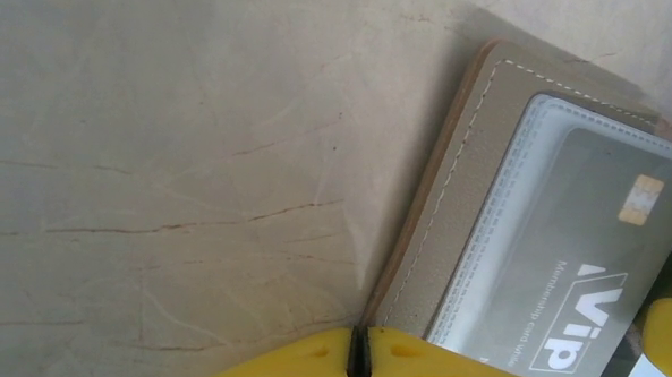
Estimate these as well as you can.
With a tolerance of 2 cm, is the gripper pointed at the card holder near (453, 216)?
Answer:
No.
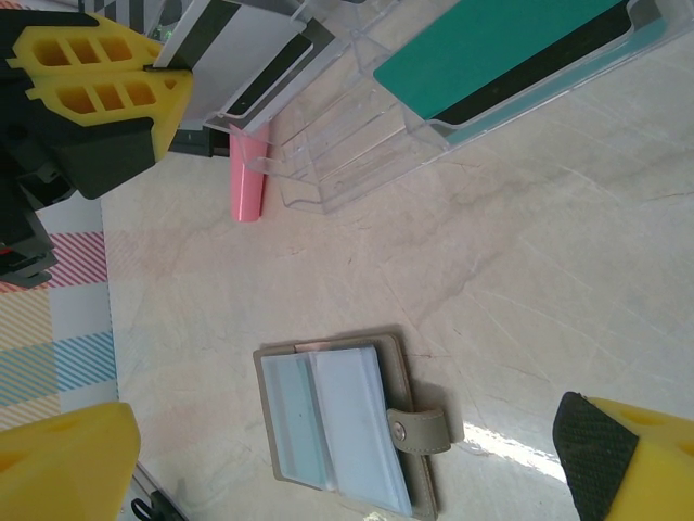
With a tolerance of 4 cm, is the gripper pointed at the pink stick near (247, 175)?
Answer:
No.
